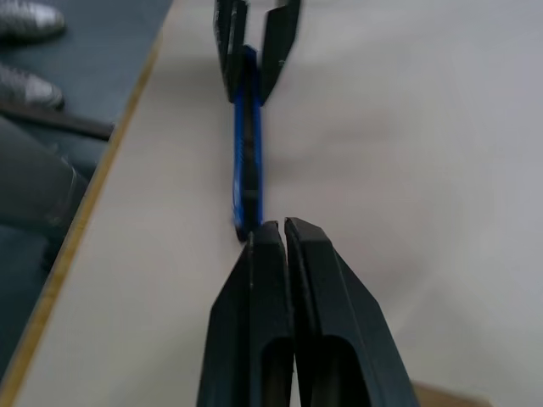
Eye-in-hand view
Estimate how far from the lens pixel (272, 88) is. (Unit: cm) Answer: 18 cm
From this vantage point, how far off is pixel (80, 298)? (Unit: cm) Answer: 14 cm
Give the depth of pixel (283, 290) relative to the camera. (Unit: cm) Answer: 7 cm
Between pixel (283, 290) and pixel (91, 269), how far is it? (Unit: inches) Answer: 4 in
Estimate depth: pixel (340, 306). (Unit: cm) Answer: 6 cm
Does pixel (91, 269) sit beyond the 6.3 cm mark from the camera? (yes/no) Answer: yes
